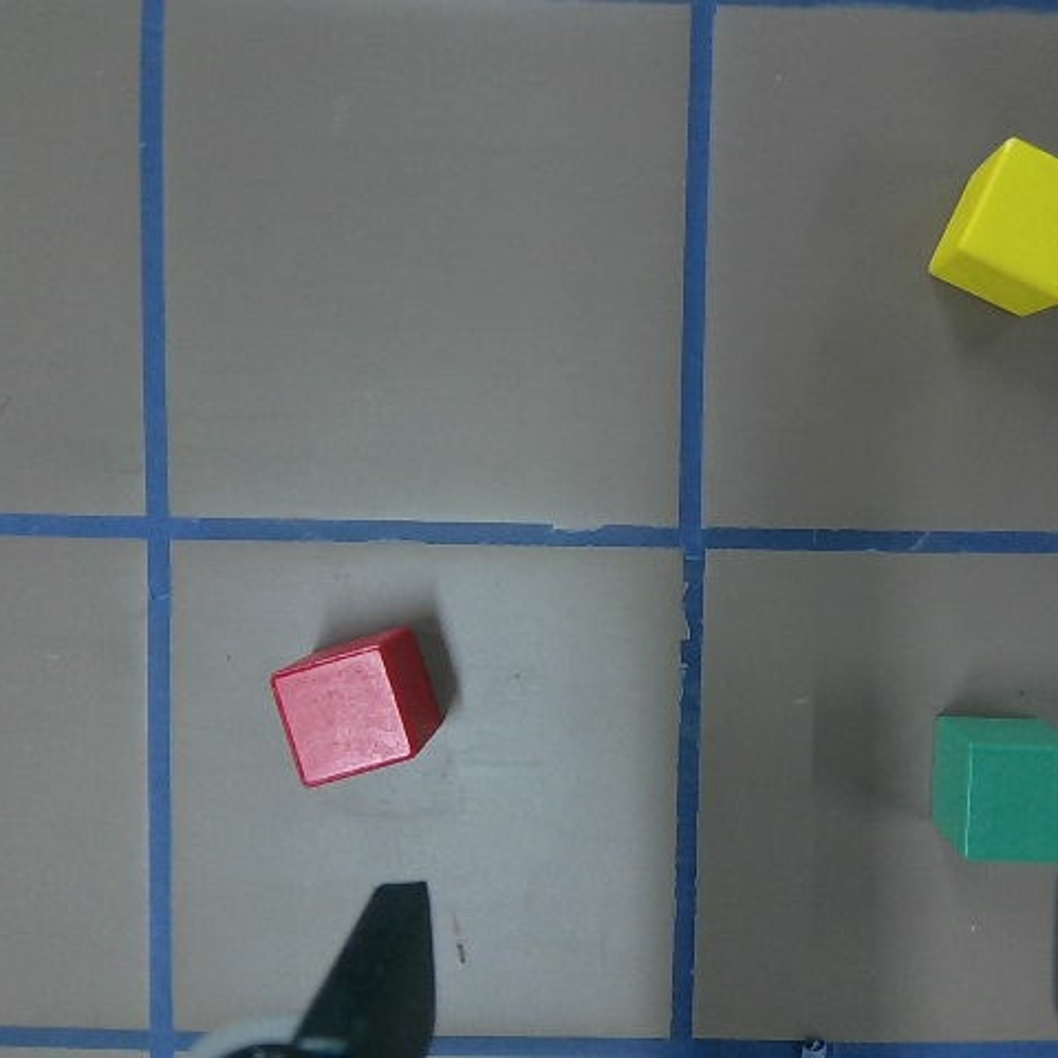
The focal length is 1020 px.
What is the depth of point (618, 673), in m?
0.469
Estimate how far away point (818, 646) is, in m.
0.469
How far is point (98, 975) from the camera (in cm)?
47.5
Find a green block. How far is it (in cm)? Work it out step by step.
Pixel: (1008, 787)
Opposite edges: (1004, 860), (1011, 717)
Apparent span = sqrt((1011 - 1004)^2 + (860 - 717)^2) = 143 px
Real span ≈ 6.4 cm
Depth = focal length * real span / apparent span = 1020 * 6.4 / 143 = 45.7 cm
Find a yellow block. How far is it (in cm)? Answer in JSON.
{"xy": [1021, 228], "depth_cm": 40.9}
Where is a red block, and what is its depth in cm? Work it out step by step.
Pixel: (355, 706)
Opposite edges: (285, 728), (432, 683)
Apparent span = sqrt((432 - 285)^2 + (728 - 683)^2) = 154 px
Real span ≈ 6.7 cm
Depth = focal length * real span / apparent span = 1020 * 6.7 / 154 = 44.4 cm
